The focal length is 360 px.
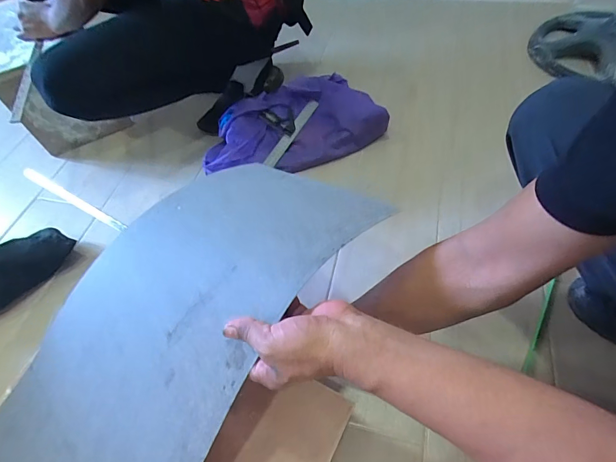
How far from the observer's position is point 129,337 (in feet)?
1.56

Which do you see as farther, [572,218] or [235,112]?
[235,112]

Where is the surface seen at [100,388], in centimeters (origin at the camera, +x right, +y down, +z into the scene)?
(-27.8, 21.1, 49.9)

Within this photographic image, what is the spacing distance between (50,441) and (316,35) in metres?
1.21

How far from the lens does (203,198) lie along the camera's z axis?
1.874 ft

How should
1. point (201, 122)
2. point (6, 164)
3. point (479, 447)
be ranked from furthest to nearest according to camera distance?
point (6, 164) → point (201, 122) → point (479, 447)

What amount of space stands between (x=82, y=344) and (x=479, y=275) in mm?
549

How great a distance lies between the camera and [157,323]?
0.46 meters

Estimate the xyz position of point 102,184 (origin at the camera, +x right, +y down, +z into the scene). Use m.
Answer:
(-0.523, -0.119, 0.949)

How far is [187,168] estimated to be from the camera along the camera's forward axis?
3.108 ft

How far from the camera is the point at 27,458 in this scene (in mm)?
582

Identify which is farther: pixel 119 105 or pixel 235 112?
pixel 235 112

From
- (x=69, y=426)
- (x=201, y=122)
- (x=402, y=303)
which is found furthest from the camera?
(x=201, y=122)

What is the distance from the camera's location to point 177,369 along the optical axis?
41.5 cm

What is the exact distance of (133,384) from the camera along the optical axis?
0.46 meters

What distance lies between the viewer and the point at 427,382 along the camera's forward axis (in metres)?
0.27

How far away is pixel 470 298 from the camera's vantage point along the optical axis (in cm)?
35.6

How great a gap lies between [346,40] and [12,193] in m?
1.28

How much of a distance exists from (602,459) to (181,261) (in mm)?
447

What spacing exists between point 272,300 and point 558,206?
0.26m

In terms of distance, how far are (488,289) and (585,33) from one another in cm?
106.1

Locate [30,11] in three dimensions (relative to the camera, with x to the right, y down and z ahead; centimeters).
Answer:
(-64.5, -51.2, 87.2)
